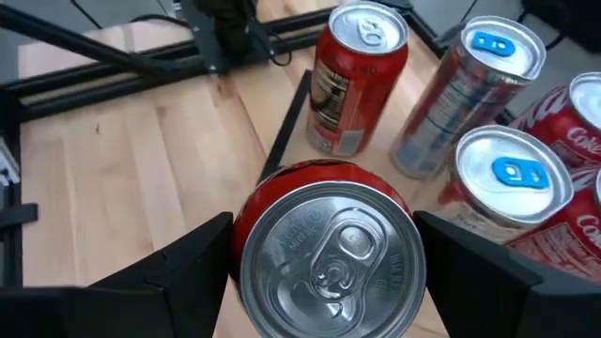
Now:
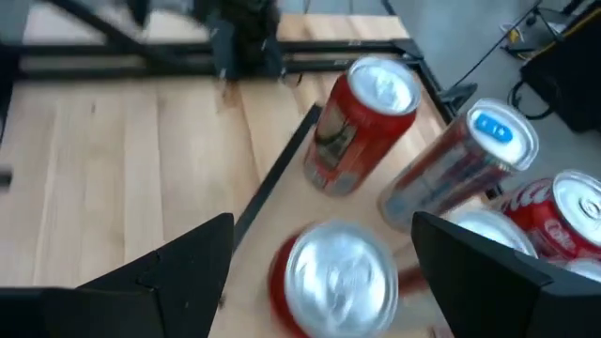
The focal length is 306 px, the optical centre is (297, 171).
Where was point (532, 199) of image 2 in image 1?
[549, 110]
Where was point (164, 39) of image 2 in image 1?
[151, 48]
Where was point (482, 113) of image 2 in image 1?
[477, 31]
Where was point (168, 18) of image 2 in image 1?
[151, 27]
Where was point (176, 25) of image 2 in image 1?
[159, 33]
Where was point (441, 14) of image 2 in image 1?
out of view
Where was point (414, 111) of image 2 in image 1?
[405, 47]
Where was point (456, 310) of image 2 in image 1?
on the gripper
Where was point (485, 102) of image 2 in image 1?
[479, 20]
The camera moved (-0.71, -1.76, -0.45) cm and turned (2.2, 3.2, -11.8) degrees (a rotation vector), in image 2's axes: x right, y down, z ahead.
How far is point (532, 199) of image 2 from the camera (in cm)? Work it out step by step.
Match in image 1: (549, 110)
Lens distortion: small
Without the rotation = (549, 110) rotated by (-2.2, -3.2, 11.8) degrees = (526, 173)
Parallax in y = 173 − 199 = -26 px
Pixels from centre = 173 − 171 = 2 px
Depth = (focal length × move down − pixels from centre × move ahead) ÷ parallax = (306 × (-1.76) − 2 × (-0.45)) ÷ (-26) = (-538.56 − (-0.9)) ÷ (-26) = -537.66 ÷ (-26) = 20.7 cm
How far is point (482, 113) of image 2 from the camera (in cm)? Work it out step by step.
Match in image 1: (477, 31)
Lens distortion: small
Without the rotation = (477, 31) rotated by (-2.2, -3.2, 11.8) degrees = (475, 85)
Parallax in y = 85 − 113 = -28 px
Pixels from centre = 85 − 171 = -86 px
Depth = (focal length × move down − pixels from centre × move ahead) ÷ parallax = (306 × (-1.76) − (-86) × (-0.45)) ÷ (-28) = (-538.56 − 38.7) ÷ (-28) = -577.26 ÷ (-28) = 20.6 cm
